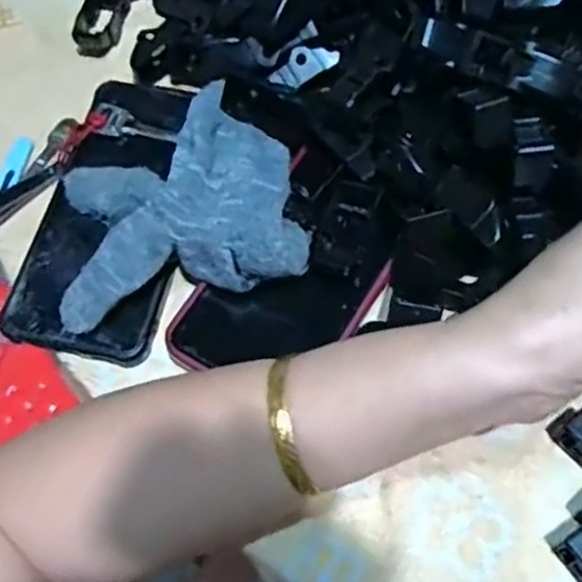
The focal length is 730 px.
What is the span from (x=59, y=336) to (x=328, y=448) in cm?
15.4

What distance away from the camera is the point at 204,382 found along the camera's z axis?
0.288 meters

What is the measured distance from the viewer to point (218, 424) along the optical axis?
0.885 feet

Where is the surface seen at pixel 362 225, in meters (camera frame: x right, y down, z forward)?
(0.035, -0.032, 0.358)

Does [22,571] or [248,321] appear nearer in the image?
[22,571]

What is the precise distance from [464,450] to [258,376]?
4.26 inches

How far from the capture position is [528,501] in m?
0.319

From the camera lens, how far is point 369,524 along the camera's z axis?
319 millimetres

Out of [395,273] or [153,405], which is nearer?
[153,405]

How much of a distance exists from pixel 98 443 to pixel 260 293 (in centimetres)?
11.2

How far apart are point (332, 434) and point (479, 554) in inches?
3.93

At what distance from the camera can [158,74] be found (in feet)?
1.463

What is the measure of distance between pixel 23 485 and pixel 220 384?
3.39 inches

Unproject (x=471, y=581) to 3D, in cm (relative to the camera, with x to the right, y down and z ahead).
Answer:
(7.5, 12.0, 30.4)

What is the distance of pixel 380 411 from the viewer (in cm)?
25.8

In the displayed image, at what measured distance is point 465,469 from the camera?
0.325 metres

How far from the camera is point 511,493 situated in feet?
1.053

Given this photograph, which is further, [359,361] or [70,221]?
[70,221]

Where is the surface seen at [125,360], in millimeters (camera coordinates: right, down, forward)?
(-79, 33, 347)

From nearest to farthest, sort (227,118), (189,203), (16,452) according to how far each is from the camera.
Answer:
(16,452) < (189,203) < (227,118)

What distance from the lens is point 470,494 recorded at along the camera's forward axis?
12.62 inches

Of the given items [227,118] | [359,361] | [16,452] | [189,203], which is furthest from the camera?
[227,118]
